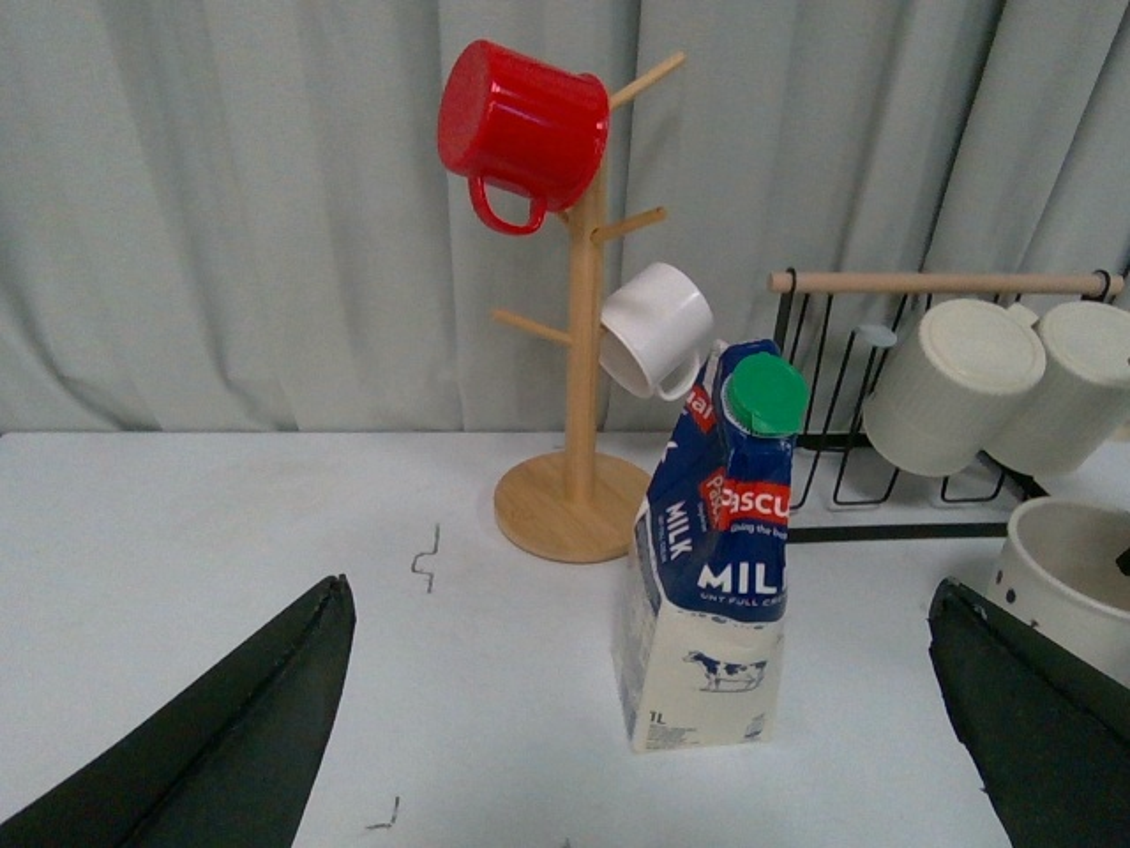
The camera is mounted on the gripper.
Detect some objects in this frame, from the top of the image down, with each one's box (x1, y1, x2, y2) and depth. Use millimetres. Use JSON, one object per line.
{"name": "gray curtain", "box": [0, 0, 1130, 431], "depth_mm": 501}
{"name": "red mug", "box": [438, 41, 609, 235], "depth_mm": 346}
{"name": "wooden mug tree", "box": [493, 53, 685, 564], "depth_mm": 523}
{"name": "white mug", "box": [600, 263, 713, 401], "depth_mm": 461}
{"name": "black wire dish rack", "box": [768, 269, 1125, 544], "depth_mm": 560}
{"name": "white mug", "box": [863, 299, 1045, 477], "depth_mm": 418}
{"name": "white mug", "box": [985, 300, 1130, 475], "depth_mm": 431}
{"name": "blue and white milk carton", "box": [614, 341, 809, 751], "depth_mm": 310}
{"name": "white mug", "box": [985, 496, 1130, 685], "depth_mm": 418}

